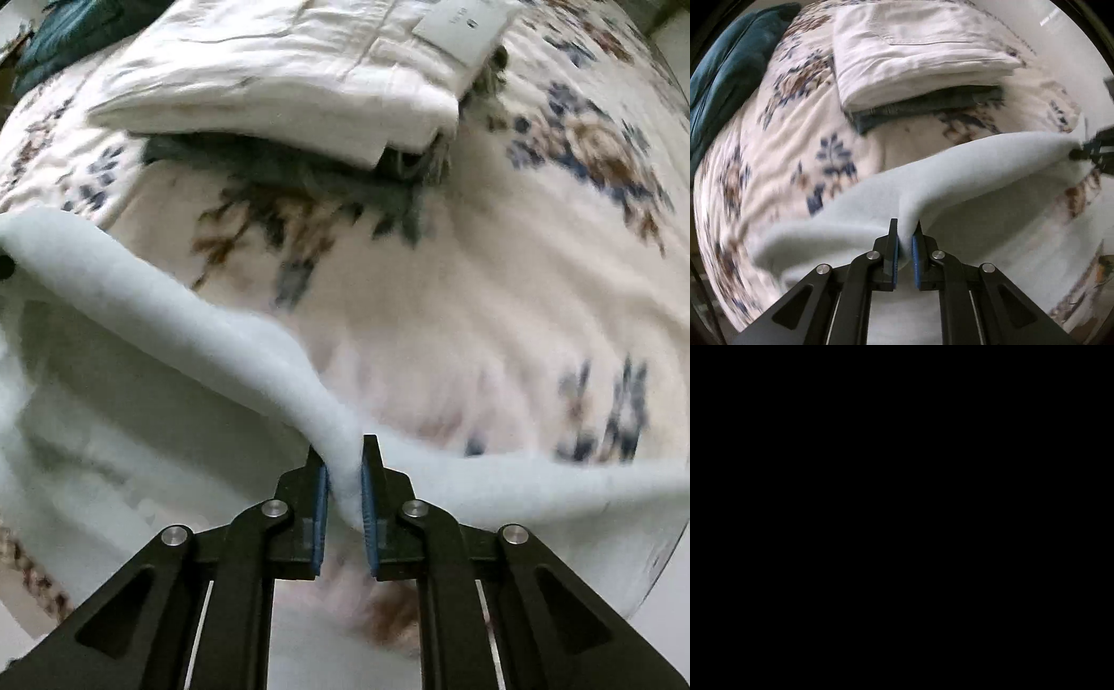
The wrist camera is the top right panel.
Work out how far the spot at (819, 83) is from the camera's viewpoint. (Unit: meters) Answer: 0.288 metres
Can you tell how far the floral bedspread located at (777, 148) is from the camera (meters)? Answer: 0.262 metres
Which lies at the greater depth: the spot at (890, 95) or the spot at (871, 172)? Answer: The spot at (871, 172)
Say the depth of the spot at (873, 97). (Unit: meters) Answer: 0.197 metres
I want to know how far the floral bedspread located at (777, 148) is from the spot at (871, 172). (Unit: meters) Answer: 0.221 metres
Give me the range from the camera to the spot at (773, 190). (Unit: meters) Answer: 0.247 metres
distance the spot at (773, 190) and the spot at (890, 95)
(Unit: meters) Answer: 0.281 metres
